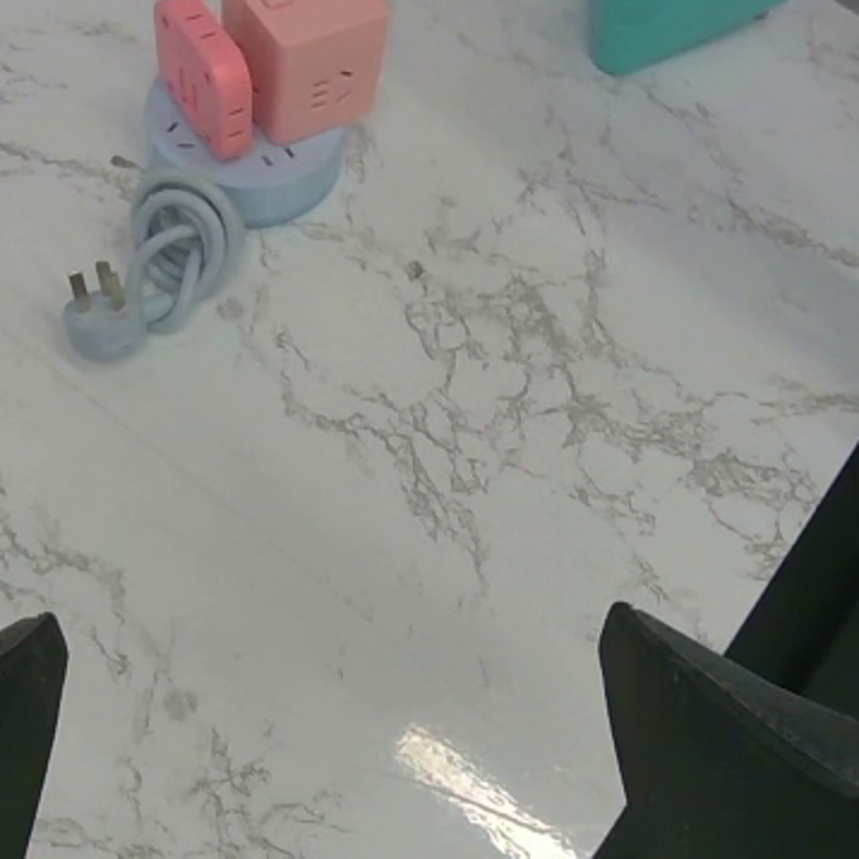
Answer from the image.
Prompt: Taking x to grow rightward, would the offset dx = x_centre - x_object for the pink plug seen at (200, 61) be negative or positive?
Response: positive

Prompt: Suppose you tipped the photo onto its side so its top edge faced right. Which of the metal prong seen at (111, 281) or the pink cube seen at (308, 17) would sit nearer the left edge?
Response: the metal prong

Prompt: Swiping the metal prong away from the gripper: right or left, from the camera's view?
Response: left

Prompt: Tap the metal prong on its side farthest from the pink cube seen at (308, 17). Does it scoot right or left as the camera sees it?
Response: right

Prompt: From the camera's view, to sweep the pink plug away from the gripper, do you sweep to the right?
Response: no

